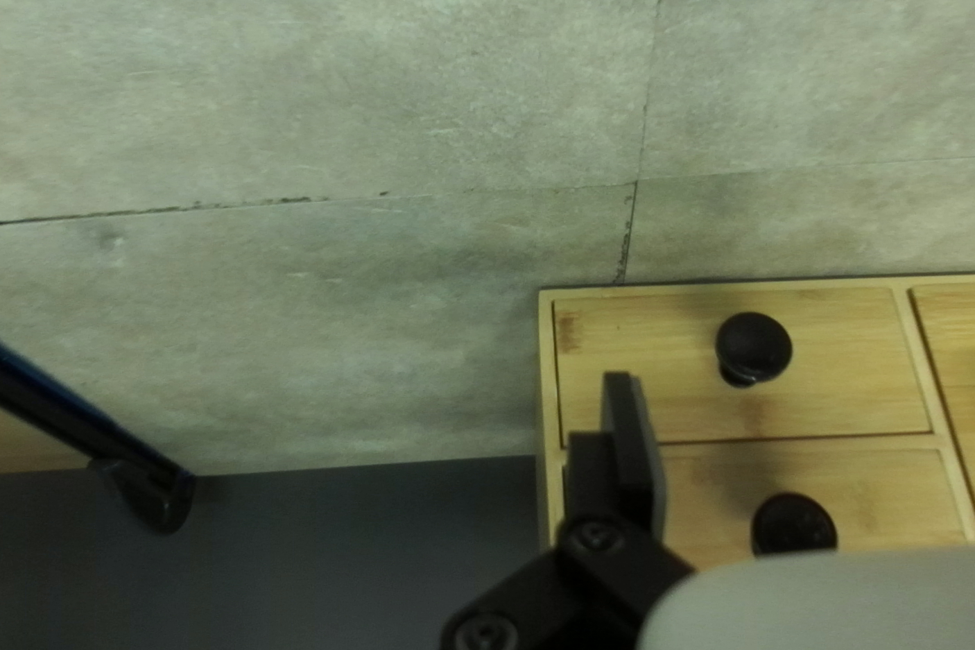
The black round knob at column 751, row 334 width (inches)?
1.2 inches
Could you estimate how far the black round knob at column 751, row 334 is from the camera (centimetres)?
29.9 centimetres
